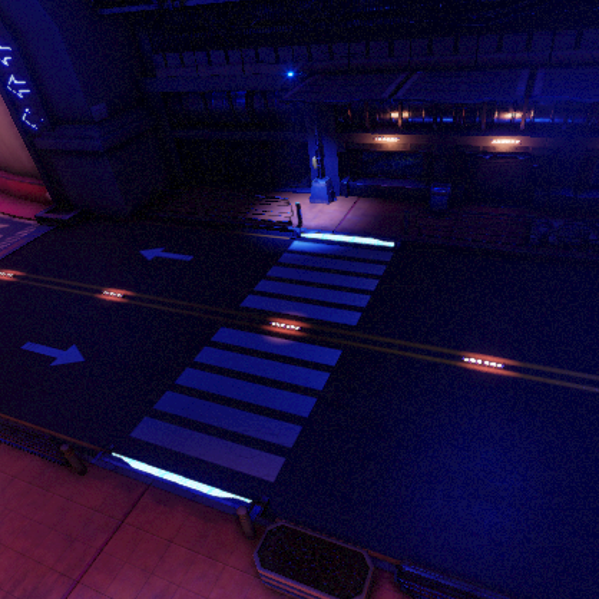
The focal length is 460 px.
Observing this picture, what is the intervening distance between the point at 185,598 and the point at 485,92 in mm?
16322

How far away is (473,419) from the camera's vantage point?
11.7 metres

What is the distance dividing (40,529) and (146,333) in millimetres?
7364

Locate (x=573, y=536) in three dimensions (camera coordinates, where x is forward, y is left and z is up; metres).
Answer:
(8.98, -5.69, -4.93)

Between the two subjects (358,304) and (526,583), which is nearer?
(526,583)

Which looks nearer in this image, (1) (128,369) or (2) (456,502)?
(2) (456,502)

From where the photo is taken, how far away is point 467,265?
17581 mm

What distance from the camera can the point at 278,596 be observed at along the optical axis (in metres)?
8.63

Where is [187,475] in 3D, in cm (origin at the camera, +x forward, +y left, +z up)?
(1145, 285, -449)

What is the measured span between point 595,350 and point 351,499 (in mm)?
8629

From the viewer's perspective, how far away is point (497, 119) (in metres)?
19.2

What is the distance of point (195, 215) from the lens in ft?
78.5

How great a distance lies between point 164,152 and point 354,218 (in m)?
12.1

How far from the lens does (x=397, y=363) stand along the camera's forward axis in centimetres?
1376

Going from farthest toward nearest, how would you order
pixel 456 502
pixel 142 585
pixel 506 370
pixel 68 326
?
pixel 68 326 → pixel 506 370 → pixel 456 502 → pixel 142 585

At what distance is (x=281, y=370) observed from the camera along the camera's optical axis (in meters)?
14.1

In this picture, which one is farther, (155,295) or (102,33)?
(102,33)

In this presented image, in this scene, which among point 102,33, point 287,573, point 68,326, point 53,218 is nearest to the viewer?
point 287,573

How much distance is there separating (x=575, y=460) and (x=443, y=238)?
10.7m

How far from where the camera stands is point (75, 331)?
17.2m

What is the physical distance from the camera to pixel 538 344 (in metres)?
13.7

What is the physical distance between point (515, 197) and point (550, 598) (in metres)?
17.1

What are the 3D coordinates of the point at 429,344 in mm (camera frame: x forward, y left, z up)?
(14258, -4103, -1457)
